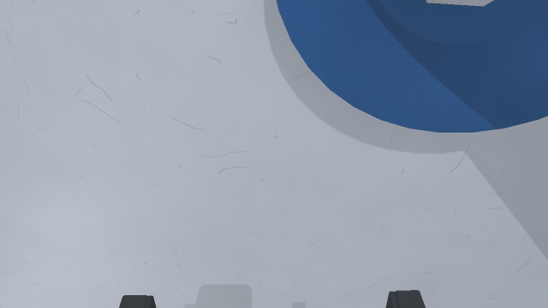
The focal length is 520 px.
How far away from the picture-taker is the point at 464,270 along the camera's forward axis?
1.025ft

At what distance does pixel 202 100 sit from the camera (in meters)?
0.24

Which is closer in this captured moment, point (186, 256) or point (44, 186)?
point (44, 186)

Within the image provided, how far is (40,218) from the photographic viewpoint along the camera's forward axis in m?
0.29

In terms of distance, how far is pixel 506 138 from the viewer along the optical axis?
24.5cm

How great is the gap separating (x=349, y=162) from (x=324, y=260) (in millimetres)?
79

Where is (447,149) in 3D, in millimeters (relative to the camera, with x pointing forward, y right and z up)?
(251, 83, 2)

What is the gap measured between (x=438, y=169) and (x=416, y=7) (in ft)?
0.30

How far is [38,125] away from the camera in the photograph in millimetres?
249

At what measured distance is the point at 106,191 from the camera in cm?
27.8

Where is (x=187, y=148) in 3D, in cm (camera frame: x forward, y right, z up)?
(25.6, -4.2, 0.3)

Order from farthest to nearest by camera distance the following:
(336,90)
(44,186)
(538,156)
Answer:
(44,186), (538,156), (336,90)

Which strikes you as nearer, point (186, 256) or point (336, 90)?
point (336, 90)

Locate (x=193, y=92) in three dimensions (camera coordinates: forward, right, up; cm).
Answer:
(23.4, -3.6, 2.7)

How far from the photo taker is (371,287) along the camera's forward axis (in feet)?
1.07

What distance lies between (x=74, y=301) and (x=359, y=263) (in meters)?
0.19

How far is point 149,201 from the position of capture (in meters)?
0.28

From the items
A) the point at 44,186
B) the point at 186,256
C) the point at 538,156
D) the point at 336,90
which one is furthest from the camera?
the point at 186,256

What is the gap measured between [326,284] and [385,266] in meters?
0.04

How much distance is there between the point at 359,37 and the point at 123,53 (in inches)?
3.89

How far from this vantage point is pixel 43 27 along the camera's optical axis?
8.46 inches

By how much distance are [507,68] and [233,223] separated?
16.0 cm
